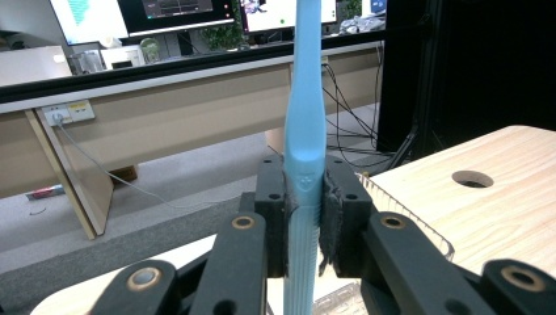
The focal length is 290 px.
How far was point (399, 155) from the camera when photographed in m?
1.474

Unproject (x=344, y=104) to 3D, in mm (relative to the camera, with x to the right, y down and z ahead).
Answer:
(405, -328, 1749)

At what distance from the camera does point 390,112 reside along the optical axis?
56.07 inches

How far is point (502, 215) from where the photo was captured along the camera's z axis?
0.329 m

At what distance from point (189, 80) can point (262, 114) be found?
436mm

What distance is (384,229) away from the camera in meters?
0.070

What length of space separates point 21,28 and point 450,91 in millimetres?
4869

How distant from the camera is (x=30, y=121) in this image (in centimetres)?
116.1

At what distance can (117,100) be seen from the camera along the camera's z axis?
4.213 feet

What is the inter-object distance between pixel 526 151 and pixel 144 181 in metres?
2.103

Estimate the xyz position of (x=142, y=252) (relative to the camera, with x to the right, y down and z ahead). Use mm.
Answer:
(-666, 464, 1387)

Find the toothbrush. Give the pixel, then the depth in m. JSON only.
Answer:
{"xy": [304, 131], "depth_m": 0.084}

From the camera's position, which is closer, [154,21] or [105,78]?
[105,78]

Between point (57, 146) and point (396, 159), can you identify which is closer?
point (57, 146)

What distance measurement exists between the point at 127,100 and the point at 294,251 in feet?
4.680

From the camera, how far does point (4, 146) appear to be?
1174 millimetres

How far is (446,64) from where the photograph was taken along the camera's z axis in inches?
48.91

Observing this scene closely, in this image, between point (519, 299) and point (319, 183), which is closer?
point (519, 299)
